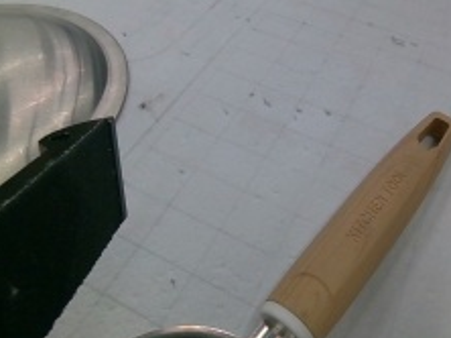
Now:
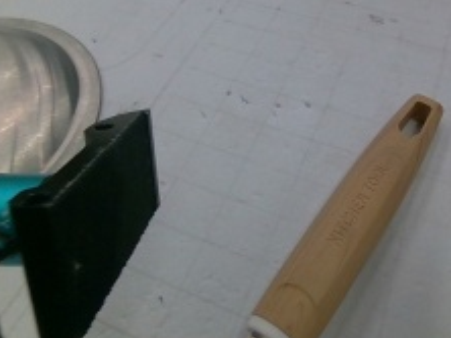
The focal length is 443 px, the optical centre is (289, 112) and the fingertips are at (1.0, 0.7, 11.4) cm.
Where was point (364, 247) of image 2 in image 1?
[380, 247]
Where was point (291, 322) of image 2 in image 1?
[306, 309]
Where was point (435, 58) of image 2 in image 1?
out of view
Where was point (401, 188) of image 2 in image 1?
[417, 196]
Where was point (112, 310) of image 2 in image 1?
[123, 288]
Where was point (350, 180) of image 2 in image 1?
[368, 183]
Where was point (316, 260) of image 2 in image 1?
[333, 253]
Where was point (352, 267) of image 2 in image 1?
[368, 265]
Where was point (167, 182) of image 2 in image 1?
[187, 171]
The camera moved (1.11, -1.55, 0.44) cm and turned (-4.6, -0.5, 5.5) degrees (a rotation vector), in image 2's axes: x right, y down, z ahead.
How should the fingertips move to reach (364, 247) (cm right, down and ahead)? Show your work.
Same point in image 1: (380, 247)
Lens distortion: small
With the camera's turn undone = (380, 247) rotated by (4.6, 0.5, -5.5) degrees = (393, 200)
Shift in y = 200 − 247 = -47 px
Pixels from centre = 200 − 112 = 88 px
Depth = (focal length × move down − pixels from centre × move ahead) ÷ shift = (443 × (-1.55) − 88 × 0.44) ÷ (-47) = (-686.65 − 38.72) ÷ (-47) = -725.37 ÷ (-47) = 15.4 cm
Right of the camera = (x − centre x) × depth ÷ focal length = (364 − 289) × 15.4 ÷ 443 = 2.6 cm
Down from the camera = (y − centre y) × depth ÷ focal length = (247 − 112) × 15.4 ÷ 443 = 4.7 cm
Offset = (right, down, depth) − fingertips = (2.6, 4.7, 15.4) − (1.0, 0.7, 11.4) = (1.6, 4.0, 4.0) cm
Is that point where the fingertips would close? no
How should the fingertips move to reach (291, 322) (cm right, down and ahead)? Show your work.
Same point in image 1: (306, 309)
Lens distortion: small
With the camera's turn undone = (306, 309) rotated by (4.6, 0.5, -5.5) degrees = (326, 265)
Shift in y = 265 − 322 = -57 px
Pixels from centre = 265 − 112 = 153 px
Depth = (focal length × move down − pixels from centre × move ahead) ÷ shift = (443 × (-1.55) − 153 × 0.44) ÷ (-57) = (-686.65 − 67.32) ÷ (-57) = -753.97 ÷ (-57) = 13.2 cm
Right of the camera = (x − centre x) × depth ÷ focal length = (291 − 289) × 13.2 ÷ 443 = 0.1 cm
Down from the camera = (y − centre y) × depth ÷ focal length = (322 − 112) × 13.2 ÷ 443 = 6.3 cm
Offset = (right, down, depth) − fingertips = (0.1, 6.3, 13.2) − (1.0, 0.7, 11.4) = (-0.9, 5.6, 1.8) cm
Is that point where the fingertips would close? no
